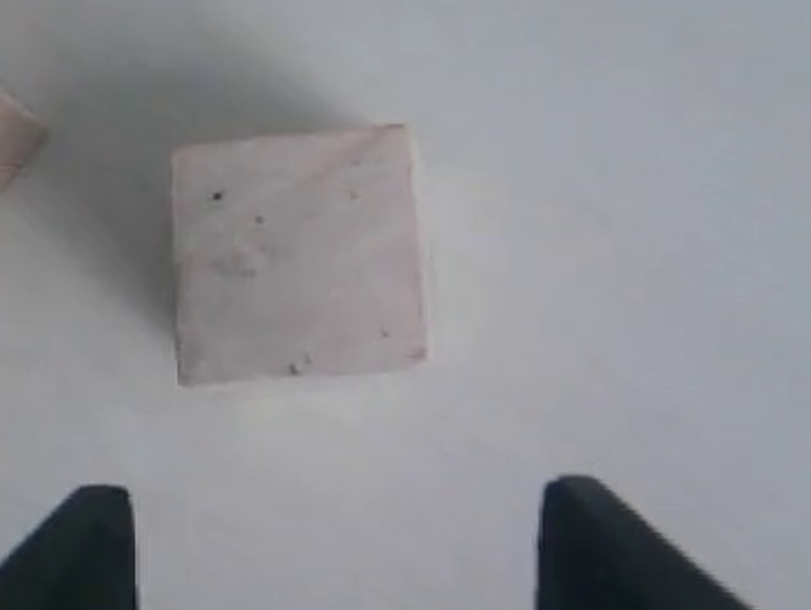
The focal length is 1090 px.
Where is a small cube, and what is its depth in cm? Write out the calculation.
Position in the image: (295, 225)
Edge pixels: (176, 263), (419, 246)
Apparent size = √((419 - 176)² + (263 - 246)²) = 244 px
True size ≈ 3.9 cm
Distance = focal length · true size / apparent size = 1090 · 3.9 / 244 = 17.4 cm
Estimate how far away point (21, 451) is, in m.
0.216
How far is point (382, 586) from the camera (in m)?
0.200
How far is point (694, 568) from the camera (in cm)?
9.6
